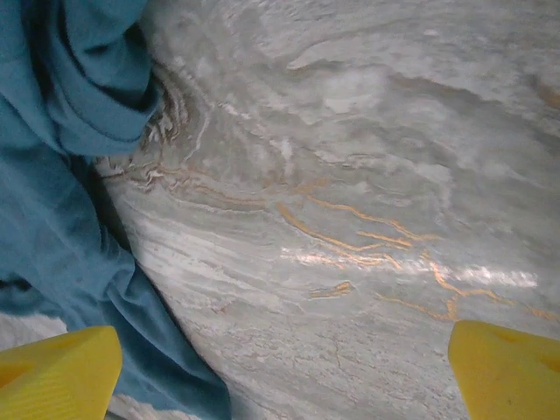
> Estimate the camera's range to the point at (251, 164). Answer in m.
0.158m
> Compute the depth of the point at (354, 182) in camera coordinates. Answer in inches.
5.5in
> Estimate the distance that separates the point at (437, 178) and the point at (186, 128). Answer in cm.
11.6cm
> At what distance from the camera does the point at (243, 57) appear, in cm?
14.0cm
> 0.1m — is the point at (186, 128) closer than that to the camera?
no
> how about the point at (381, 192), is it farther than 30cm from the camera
no
